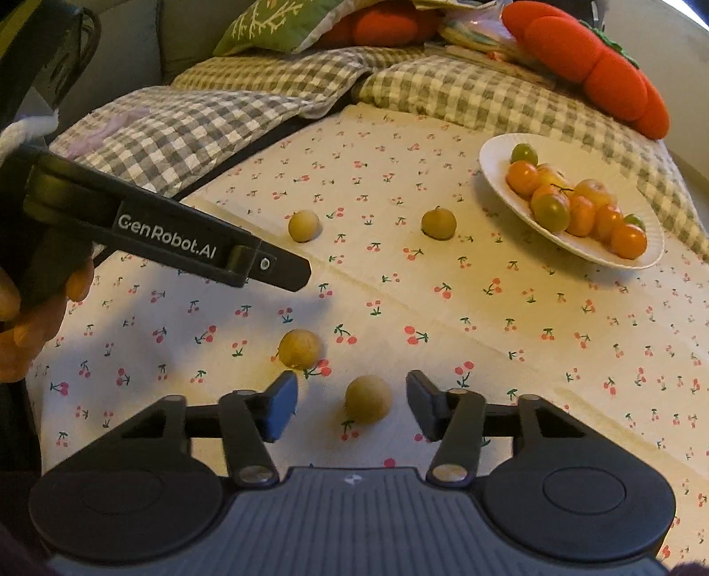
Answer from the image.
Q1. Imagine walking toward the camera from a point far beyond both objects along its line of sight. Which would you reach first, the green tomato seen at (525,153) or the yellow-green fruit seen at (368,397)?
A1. the green tomato

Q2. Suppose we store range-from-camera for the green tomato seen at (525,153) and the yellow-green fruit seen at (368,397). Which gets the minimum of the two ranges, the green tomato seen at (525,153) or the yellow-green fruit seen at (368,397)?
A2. the yellow-green fruit

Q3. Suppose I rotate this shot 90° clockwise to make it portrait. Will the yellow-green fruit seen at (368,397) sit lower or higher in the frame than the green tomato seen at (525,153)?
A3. higher

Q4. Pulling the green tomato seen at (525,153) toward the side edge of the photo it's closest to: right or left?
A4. right

